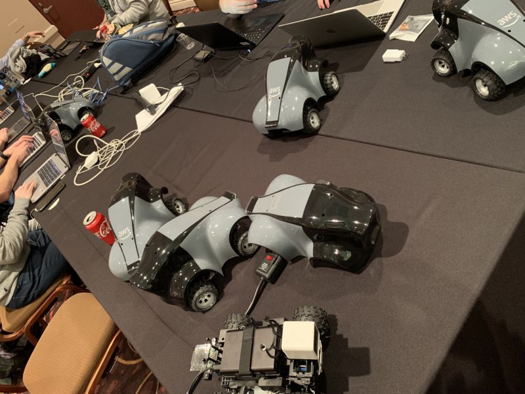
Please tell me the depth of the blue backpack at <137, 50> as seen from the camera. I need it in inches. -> around 70.2 in
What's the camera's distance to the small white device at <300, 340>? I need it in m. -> around 0.744 m
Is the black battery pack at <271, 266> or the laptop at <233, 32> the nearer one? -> the black battery pack
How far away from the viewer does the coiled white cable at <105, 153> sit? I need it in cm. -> around 156.6 cm
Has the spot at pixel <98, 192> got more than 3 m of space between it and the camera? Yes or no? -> no
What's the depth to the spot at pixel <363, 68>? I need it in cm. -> around 120.2 cm
